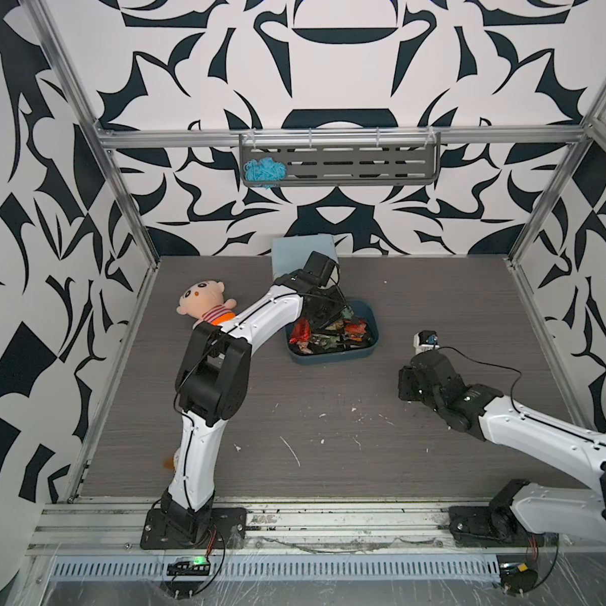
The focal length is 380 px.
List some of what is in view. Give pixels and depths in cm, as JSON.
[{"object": "green floral tea bag", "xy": [335, 342], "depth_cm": 96.9}]
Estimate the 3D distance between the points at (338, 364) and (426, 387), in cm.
32.8
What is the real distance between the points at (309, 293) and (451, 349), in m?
0.313
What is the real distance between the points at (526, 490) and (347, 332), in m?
0.501
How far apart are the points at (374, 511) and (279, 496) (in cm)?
19.8
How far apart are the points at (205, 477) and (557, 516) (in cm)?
53.8
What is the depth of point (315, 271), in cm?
78.4
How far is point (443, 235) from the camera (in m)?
1.210
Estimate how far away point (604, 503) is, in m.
0.442
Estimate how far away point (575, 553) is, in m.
0.727
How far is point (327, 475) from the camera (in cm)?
82.2
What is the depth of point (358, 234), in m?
1.212
